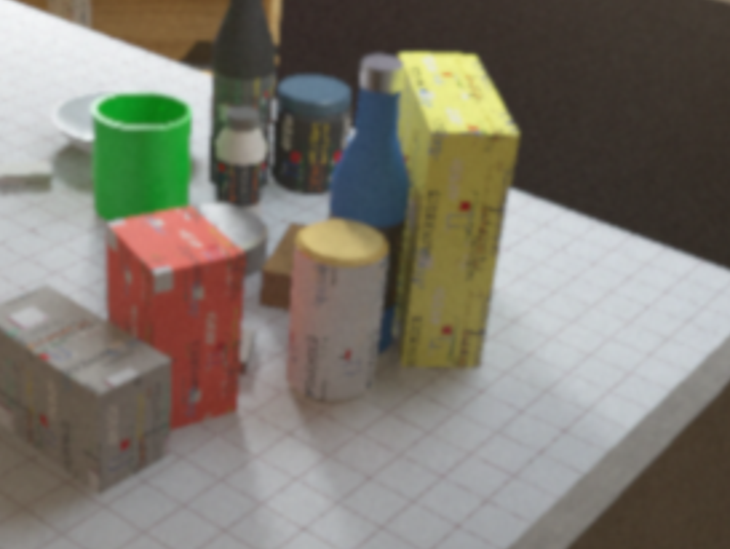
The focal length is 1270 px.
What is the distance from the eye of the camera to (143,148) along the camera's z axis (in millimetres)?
1110

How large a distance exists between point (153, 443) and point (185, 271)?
0.118 meters

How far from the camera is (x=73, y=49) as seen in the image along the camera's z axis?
1532 mm

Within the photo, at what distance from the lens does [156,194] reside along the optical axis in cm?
113.6

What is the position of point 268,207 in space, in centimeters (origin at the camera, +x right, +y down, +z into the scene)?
(-9.2, -6.4, 120.8)

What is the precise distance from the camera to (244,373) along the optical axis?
95.9cm

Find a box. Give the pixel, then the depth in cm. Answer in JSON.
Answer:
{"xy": [180, 303], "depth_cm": 84.2}

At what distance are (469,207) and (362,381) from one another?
0.149 meters

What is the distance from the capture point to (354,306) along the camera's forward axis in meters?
0.895

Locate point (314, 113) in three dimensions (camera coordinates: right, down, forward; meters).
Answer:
(-0.048, -0.151, 1.194)

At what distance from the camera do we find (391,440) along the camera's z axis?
0.905m

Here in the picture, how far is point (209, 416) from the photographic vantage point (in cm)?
90.4

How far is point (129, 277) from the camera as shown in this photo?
85.5 cm

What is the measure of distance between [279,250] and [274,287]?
0.040 metres

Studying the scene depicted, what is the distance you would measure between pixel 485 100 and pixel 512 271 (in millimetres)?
232

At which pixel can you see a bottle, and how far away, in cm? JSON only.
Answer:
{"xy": [244, 52], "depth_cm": 116.4}
